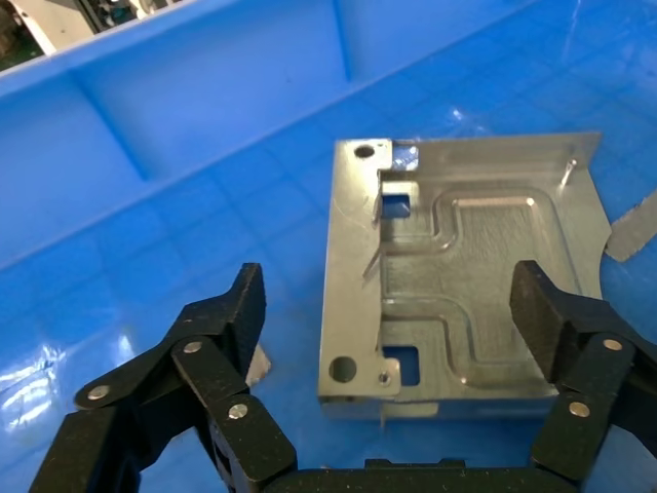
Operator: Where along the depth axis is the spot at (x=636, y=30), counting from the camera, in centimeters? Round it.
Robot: 34
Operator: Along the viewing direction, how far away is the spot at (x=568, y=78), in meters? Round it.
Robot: 0.32
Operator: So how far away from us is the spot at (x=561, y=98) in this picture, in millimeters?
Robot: 307
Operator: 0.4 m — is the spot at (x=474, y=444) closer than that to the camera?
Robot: yes
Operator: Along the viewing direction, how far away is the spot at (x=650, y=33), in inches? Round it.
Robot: 13
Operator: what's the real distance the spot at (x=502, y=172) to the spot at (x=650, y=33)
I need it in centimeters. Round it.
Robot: 22
